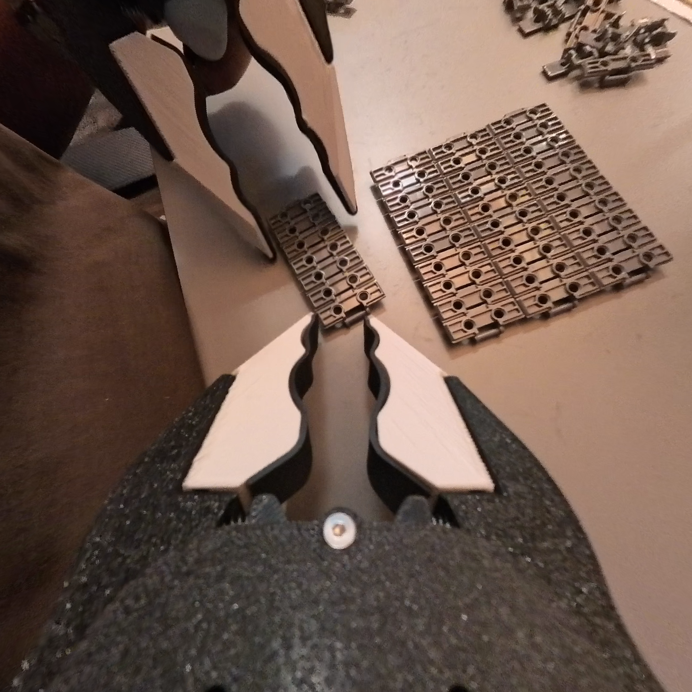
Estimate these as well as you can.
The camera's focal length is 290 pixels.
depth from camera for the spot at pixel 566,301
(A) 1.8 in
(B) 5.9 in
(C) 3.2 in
(B)
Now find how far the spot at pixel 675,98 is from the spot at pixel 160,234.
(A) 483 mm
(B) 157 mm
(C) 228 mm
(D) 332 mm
(D)
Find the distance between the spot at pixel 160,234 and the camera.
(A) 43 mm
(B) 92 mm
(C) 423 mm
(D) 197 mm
(D)
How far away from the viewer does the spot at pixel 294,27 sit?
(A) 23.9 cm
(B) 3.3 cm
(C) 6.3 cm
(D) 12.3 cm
(D)
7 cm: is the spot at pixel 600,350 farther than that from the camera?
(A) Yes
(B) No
(A)
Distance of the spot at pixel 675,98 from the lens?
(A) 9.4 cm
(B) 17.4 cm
(B)
